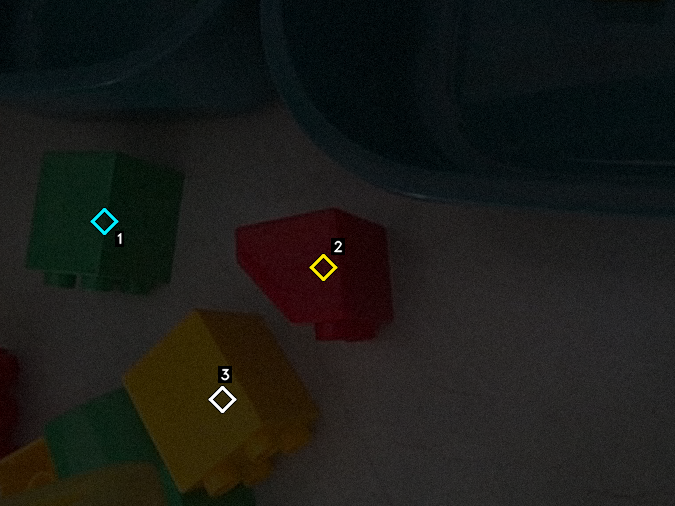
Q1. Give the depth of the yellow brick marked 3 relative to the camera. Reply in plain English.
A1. The z-distance from the camera to the yellow brick marked 3 is 182 millimetres.

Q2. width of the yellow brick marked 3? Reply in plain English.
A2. The true width of the yellow brick marked 3 is 43 millimetres.

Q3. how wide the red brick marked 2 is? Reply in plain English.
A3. The breadth of the red brick marked 2 is about 39 millimetres.

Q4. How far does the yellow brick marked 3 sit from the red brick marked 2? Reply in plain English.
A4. The Euclidean distance from the red brick marked 2 to the yellow brick marked 3 measures 45 millimetres.

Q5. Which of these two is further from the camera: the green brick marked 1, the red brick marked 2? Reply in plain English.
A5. Of the two, the green brick marked 1 and the red brick marked 2, the farther is the green brick.

